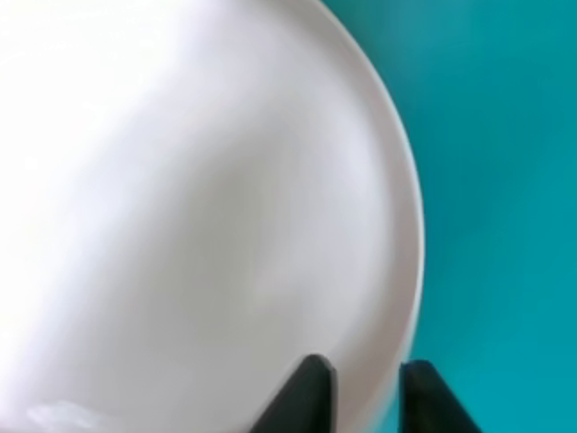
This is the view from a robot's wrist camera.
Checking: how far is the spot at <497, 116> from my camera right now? 19.3 cm
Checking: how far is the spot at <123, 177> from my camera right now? 19.8 cm
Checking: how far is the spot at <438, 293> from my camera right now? 20.8 cm
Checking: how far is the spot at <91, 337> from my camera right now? 21.1 cm
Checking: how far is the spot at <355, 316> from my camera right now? 20.3 cm
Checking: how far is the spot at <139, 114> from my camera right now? 19.2 cm
